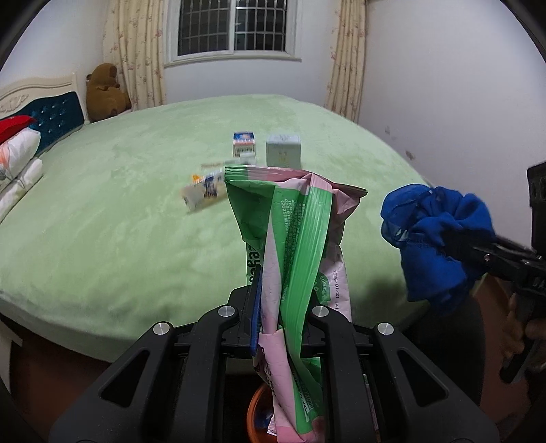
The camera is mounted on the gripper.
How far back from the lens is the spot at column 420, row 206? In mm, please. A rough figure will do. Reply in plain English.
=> Looks like 140 mm.
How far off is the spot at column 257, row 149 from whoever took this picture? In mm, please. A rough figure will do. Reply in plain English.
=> The spot at column 257, row 149 sits about 446 mm away.
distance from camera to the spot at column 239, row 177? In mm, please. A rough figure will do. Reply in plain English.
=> 114 mm from the camera.
